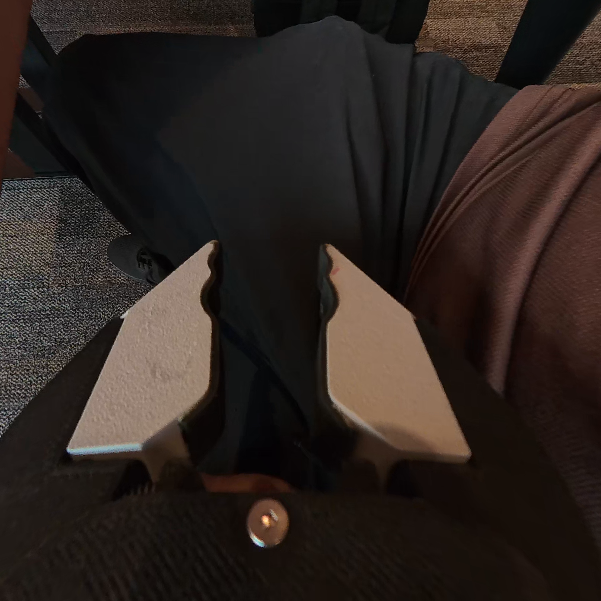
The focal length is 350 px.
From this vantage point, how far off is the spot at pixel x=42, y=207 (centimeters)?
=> 76.8
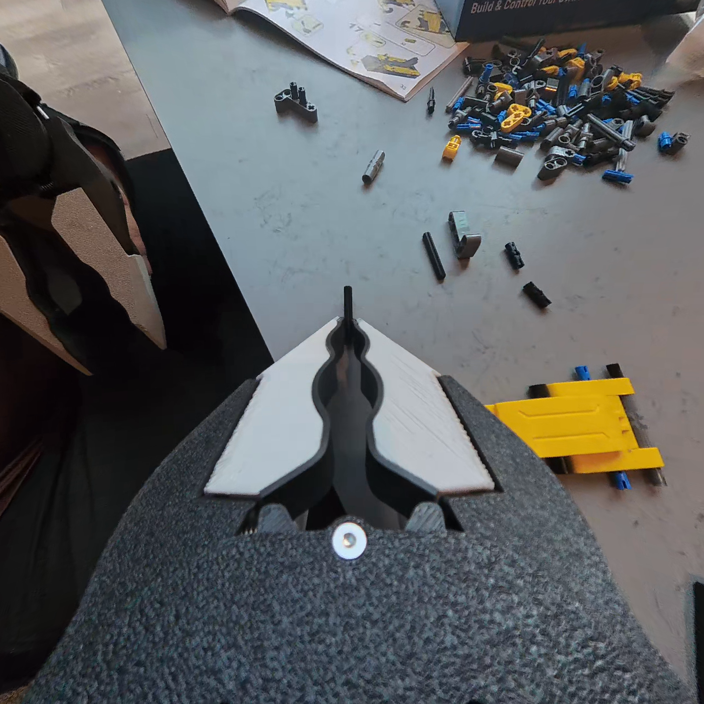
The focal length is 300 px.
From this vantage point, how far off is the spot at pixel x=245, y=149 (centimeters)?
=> 20.2
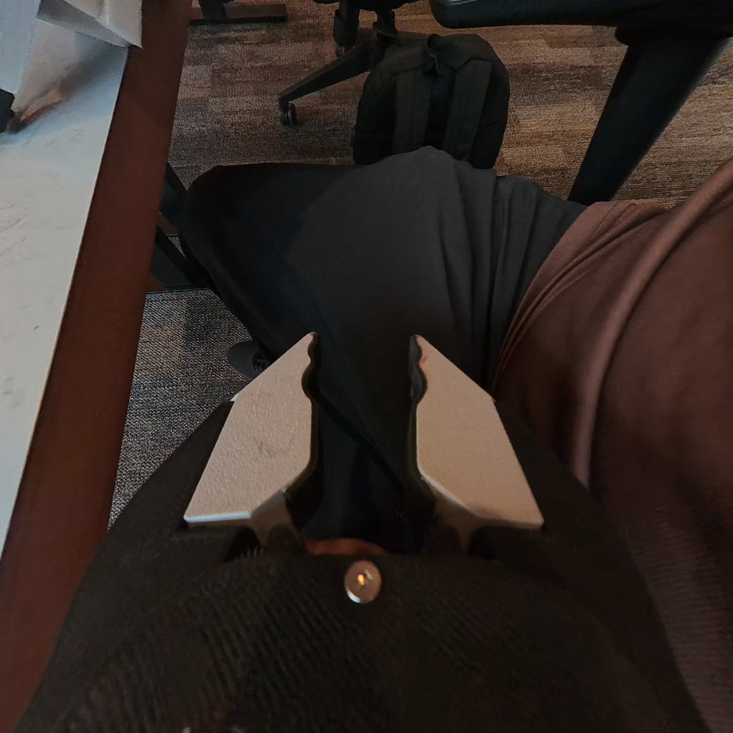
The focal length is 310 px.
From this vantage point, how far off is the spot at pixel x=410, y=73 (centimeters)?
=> 51.5
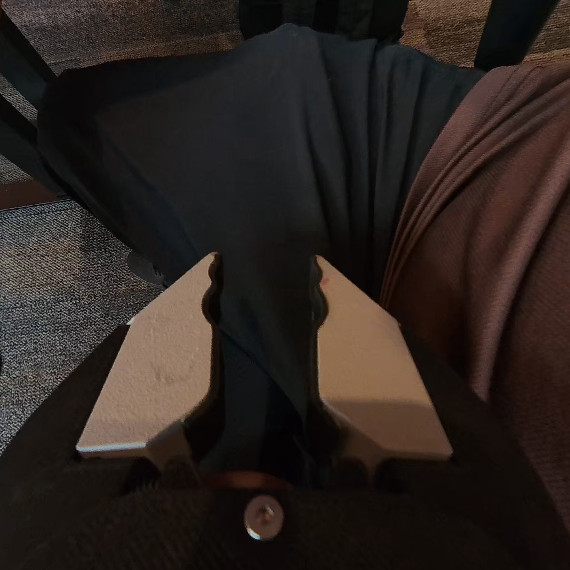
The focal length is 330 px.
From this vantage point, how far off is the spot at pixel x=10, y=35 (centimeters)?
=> 60.4
